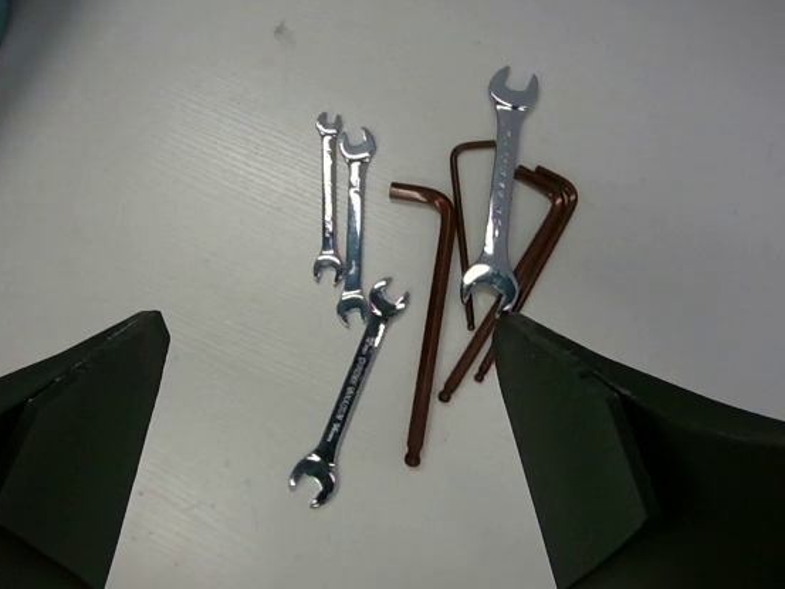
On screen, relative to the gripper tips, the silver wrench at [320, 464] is lower.
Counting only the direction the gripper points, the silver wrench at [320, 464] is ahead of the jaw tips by 1.7in.
